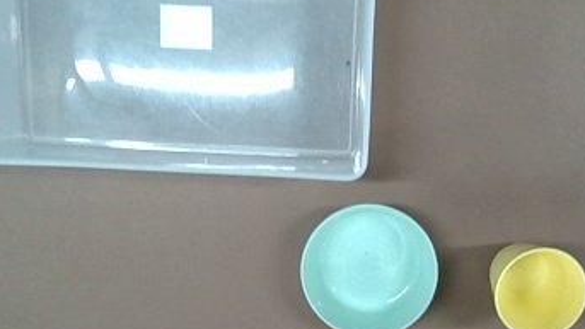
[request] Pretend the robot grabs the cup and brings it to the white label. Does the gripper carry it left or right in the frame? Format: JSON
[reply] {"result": "left"}
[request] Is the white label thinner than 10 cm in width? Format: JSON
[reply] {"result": true}
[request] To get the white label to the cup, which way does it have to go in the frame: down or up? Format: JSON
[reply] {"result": "down"}
